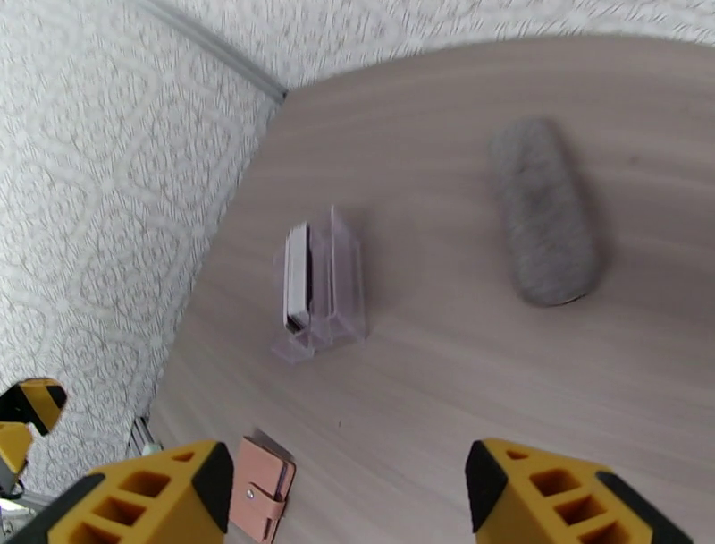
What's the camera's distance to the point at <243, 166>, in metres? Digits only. 0.705
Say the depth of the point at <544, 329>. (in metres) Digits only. 0.231
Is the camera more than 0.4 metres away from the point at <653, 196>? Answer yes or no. No
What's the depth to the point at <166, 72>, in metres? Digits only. 0.544
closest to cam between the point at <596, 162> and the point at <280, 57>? point at <596, 162>
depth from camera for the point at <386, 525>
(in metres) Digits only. 0.249
